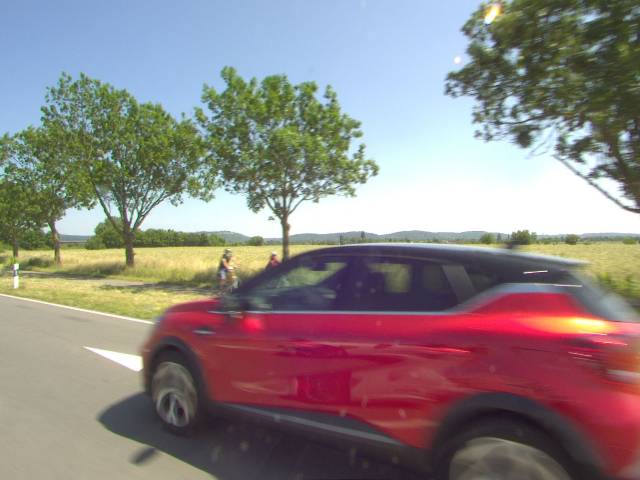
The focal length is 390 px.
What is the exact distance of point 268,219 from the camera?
19.1m

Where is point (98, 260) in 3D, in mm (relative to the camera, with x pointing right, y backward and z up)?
(-19440, -35930, -1766)

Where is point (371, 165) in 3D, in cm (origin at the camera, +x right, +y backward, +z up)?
(259, -1972, 360)

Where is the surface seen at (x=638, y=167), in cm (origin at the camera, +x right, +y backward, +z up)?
(839, -984, 185)

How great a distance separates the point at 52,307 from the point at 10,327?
290cm

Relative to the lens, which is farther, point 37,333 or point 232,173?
point 232,173

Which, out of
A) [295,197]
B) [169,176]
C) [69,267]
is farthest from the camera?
[69,267]

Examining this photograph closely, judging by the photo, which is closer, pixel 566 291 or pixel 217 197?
pixel 566 291

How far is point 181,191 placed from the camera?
31.0m

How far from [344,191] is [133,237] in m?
18.1

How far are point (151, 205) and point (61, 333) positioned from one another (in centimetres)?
2226

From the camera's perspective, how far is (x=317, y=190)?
1950cm

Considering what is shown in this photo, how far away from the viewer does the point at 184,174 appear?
92.7 feet

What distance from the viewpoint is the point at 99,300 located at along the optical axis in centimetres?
1213

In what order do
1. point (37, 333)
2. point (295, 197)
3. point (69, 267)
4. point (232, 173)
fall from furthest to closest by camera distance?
1. point (69, 267)
2. point (295, 197)
3. point (232, 173)
4. point (37, 333)

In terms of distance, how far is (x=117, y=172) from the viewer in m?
26.0

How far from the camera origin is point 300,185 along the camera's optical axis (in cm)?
1952

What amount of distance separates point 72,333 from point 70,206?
125ft

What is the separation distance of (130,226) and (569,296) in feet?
99.5

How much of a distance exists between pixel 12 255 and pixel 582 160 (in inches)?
2210

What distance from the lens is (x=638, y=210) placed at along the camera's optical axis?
10866 mm

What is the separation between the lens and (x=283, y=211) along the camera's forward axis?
61.6ft
